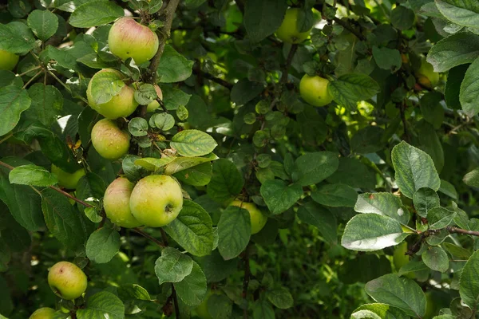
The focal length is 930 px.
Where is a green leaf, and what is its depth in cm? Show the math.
Location: (371, 233)
Edges: (342, 235), (406, 234)
Apparent size = sqrt((406 - 342)**2 + (235 - 234)**2) = 64 px
True size ~ 7.4 cm
Depth = focal length * true size / apparent size = 930 * 7.4 / 64 = 107.5 cm
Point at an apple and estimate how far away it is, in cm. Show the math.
Location: (156, 200)
Edges: (137, 219), (175, 180)
Apparent size = sqrt((175 - 137)**2 + (219 - 180)**2) = 54 px
True size ~ 6.0 cm
Depth = focal length * true size / apparent size = 930 * 6.0 / 54 = 103.3 cm
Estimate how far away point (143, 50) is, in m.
1.093
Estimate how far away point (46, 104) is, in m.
1.275
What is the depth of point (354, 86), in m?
1.402
